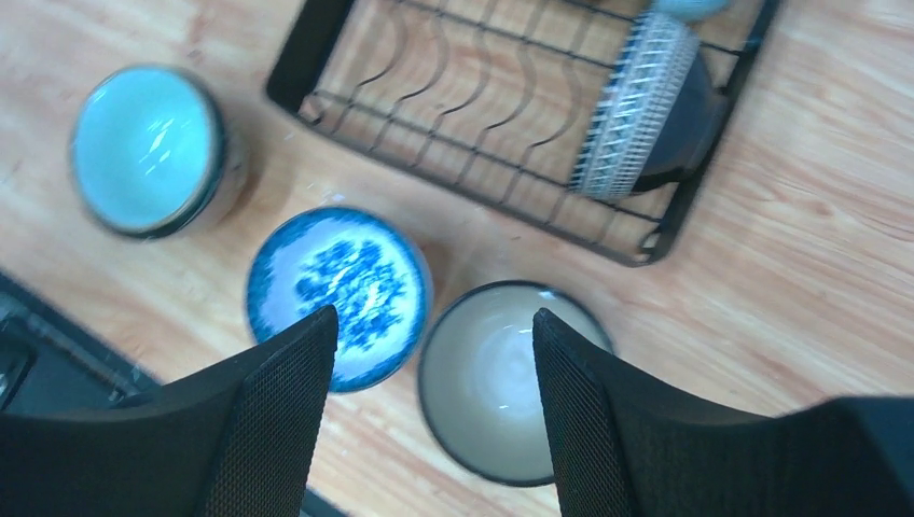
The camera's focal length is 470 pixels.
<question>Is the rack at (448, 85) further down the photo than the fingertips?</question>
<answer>No.</answer>
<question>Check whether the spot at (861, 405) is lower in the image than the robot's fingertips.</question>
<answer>Yes.</answer>
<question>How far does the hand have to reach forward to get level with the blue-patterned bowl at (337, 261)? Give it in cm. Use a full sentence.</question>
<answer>Looking down the gripper's axis, the fingertips are behind the blue-patterned bowl at (337, 261) by 13 cm.</answer>
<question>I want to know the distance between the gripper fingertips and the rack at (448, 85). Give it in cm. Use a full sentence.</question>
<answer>From the fingertips, the distance to the rack at (448, 85) comes to 27 cm.</answer>
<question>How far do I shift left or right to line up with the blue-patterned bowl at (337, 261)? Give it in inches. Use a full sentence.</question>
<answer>In the left-right direction, the blue-patterned bowl at (337, 261) is displaced from the claw by 3 in left.</answer>
